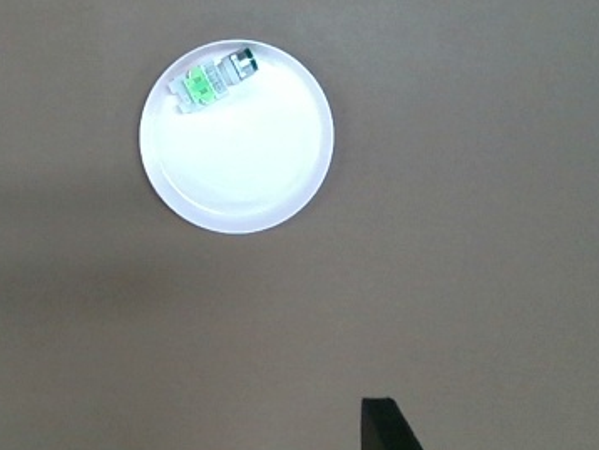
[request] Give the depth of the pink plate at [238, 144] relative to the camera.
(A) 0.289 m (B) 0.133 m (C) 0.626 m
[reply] (C)
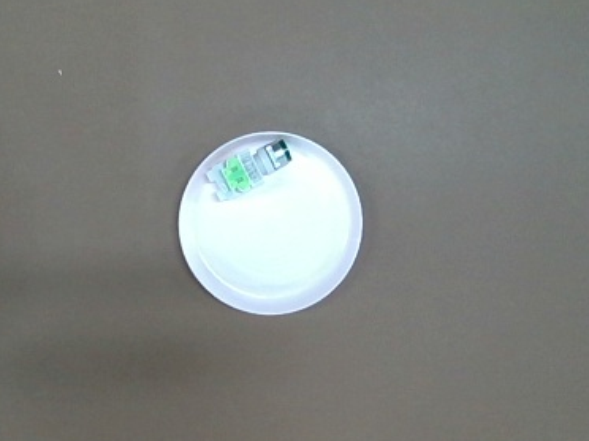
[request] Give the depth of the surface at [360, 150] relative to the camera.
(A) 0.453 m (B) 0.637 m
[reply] (B)
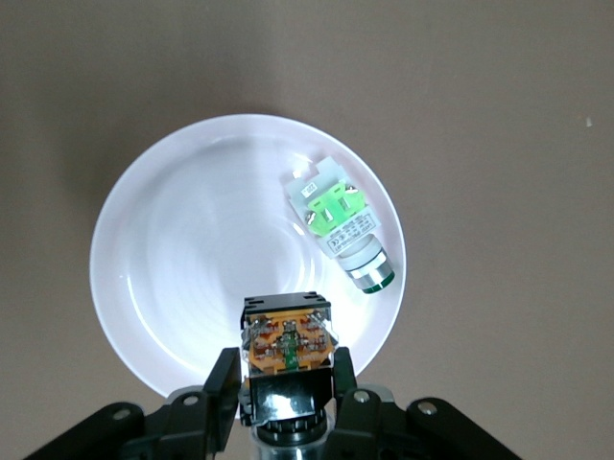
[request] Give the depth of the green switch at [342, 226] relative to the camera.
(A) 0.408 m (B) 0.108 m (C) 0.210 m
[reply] (C)
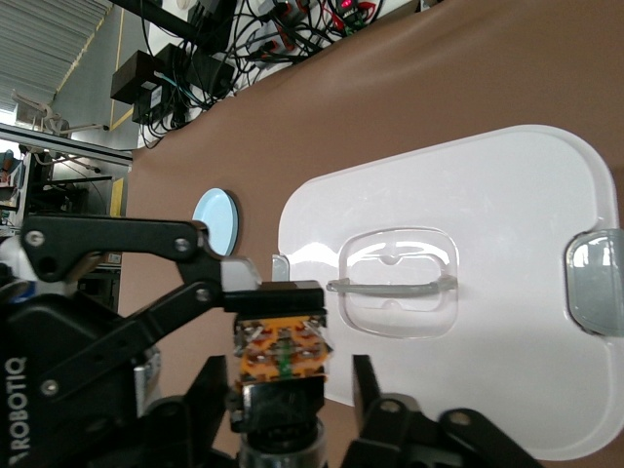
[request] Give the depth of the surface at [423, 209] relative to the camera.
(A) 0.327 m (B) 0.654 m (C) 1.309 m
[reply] (A)
